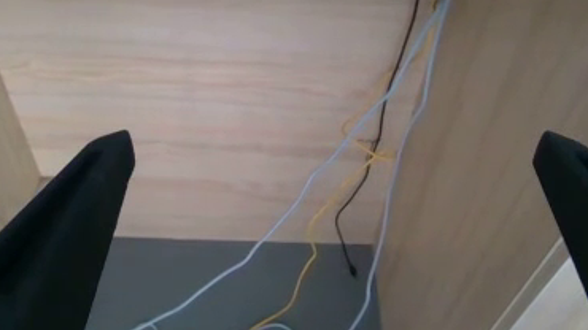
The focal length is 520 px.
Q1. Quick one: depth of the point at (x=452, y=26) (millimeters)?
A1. Maybe 715 millimeters.

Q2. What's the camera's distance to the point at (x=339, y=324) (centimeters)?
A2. 106.6 centimeters, roughly.

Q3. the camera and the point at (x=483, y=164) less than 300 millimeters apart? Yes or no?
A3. no

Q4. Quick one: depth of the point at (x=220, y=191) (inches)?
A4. Roughly 40.8 inches from the viewpoint.

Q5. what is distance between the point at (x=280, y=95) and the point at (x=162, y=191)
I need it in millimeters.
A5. It comes to 338 millimeters.

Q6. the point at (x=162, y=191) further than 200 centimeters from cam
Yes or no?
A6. no

